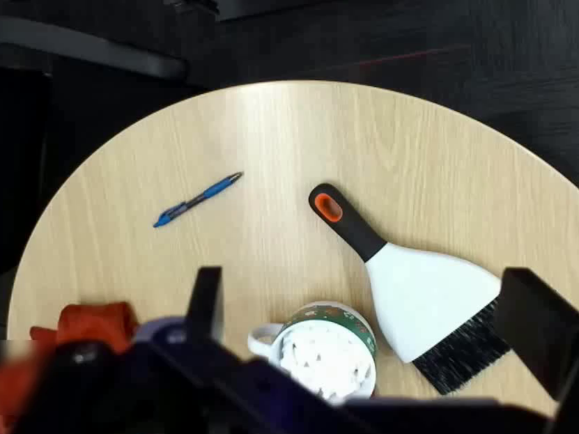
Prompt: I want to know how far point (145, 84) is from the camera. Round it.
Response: 0.95 meters

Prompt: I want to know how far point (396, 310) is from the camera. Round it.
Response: 0.61 meters

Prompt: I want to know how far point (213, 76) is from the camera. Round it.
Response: 1.48 meters

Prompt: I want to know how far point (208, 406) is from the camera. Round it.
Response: 0.09 meters

